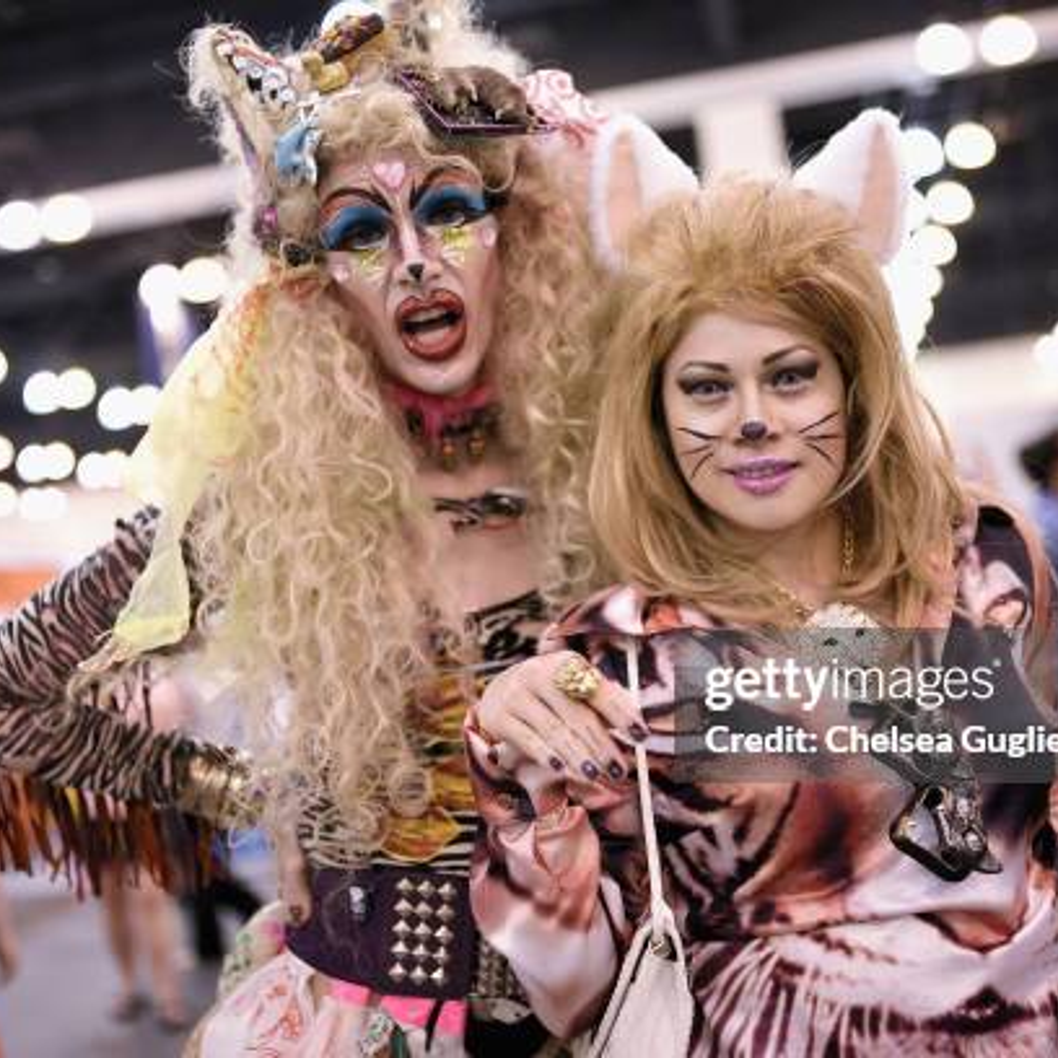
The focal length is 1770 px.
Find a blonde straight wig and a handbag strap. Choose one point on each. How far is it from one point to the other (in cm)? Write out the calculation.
Blonde straight wig: at (799, 294), depth ≈ 151.4 cm
Handbag strap: at (646, 799), depth ≈ 144.7 cm
Difference in the image plane ≈ 44.3 cm
Depth difference = 151.4 − 144.7 = 6.7 cm
Distance = √(difference in the image plane² + depth difference²) = √(44.3² + 6.7²) = 44.8 cm
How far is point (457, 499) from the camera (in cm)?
182.0
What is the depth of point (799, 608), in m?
1.534
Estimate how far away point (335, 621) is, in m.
1.739
